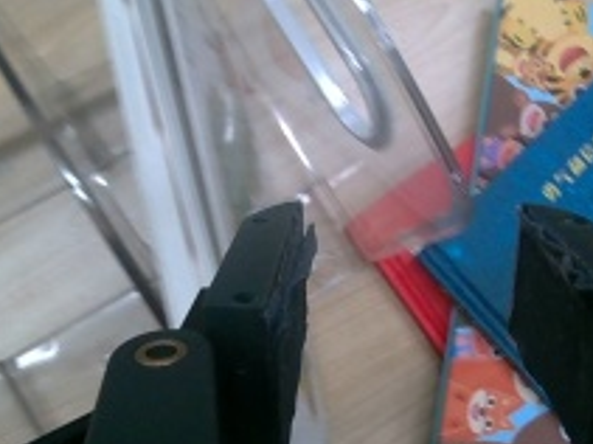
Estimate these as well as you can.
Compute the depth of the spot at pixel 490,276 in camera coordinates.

Around 26 centimetres.

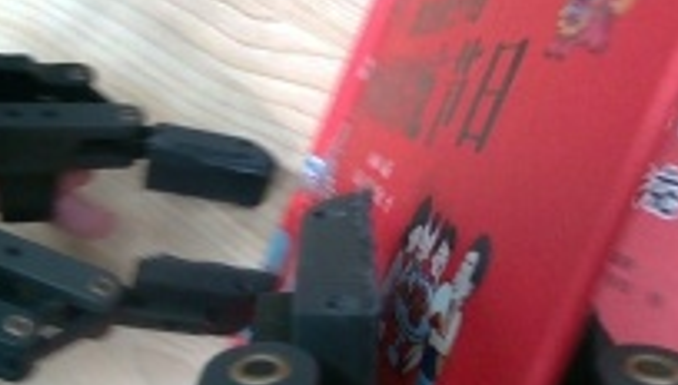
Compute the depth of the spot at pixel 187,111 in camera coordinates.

Around 27 centimetres.

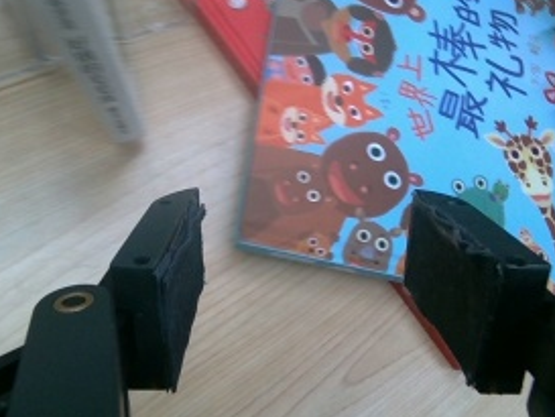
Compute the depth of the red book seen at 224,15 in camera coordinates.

Around 23 centimetres.

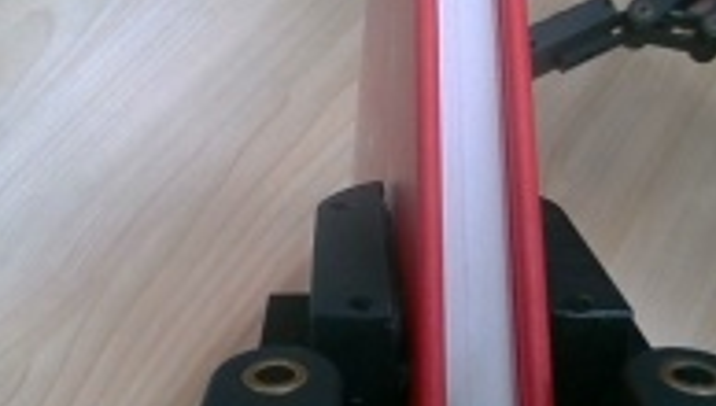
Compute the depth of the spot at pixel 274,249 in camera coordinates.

Around 34 centimetres.

